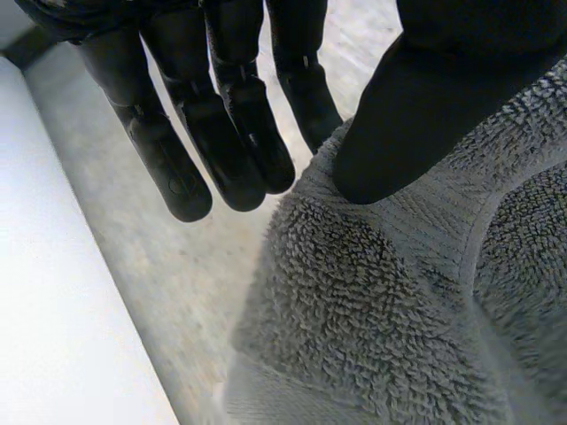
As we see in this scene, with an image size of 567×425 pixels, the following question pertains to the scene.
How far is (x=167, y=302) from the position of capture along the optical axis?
68.8 centimetres

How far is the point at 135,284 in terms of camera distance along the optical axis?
28.07 inches

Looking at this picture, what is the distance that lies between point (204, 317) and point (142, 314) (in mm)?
129

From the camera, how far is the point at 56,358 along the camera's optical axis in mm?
494

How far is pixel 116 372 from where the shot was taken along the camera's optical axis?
1.844ft

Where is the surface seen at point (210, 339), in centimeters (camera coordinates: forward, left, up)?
(64.8, 13.8, -23.2)

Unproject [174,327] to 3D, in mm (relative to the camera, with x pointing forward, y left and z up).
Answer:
(667, 212, -215)

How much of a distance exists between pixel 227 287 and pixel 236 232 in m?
0.117

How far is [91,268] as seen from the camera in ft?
2.276

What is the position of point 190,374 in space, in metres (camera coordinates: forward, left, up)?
(0.627, 0.169, -0.290)

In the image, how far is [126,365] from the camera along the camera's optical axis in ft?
1.939

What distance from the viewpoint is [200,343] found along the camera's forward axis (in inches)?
25.45

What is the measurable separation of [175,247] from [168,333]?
0.174m

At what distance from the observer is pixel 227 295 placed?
26.63 inches

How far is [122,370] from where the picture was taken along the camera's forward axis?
57.6 centimetres

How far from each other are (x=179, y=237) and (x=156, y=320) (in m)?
0.174

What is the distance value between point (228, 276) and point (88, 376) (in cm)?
28.0
